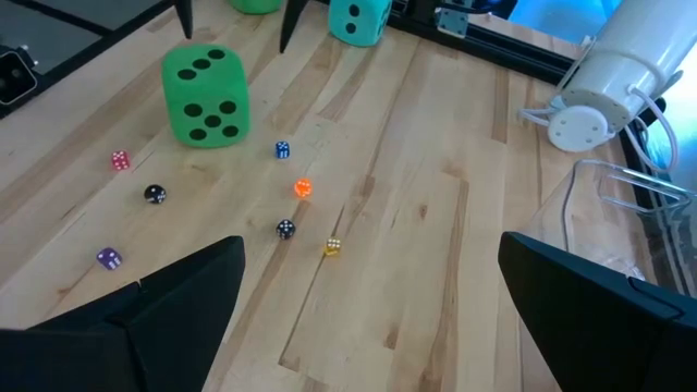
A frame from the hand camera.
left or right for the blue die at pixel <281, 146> left
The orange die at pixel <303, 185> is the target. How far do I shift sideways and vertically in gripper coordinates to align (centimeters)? left 5.6cm and down 6.7cm
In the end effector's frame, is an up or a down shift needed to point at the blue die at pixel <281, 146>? down
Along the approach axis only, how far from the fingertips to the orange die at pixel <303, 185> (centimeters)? ~25.3cm
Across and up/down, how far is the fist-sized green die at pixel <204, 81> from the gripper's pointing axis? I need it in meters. left 0.147m and up 0.037m
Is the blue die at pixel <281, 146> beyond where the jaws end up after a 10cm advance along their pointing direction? yes
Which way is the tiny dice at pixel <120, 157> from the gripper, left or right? left
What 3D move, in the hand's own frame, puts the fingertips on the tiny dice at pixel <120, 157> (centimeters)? left 23.4cm, down 3.3cm and forward 24.1cm
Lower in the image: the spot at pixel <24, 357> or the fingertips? the spot at pixel <24, 357>
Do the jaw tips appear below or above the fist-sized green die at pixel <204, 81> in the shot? below
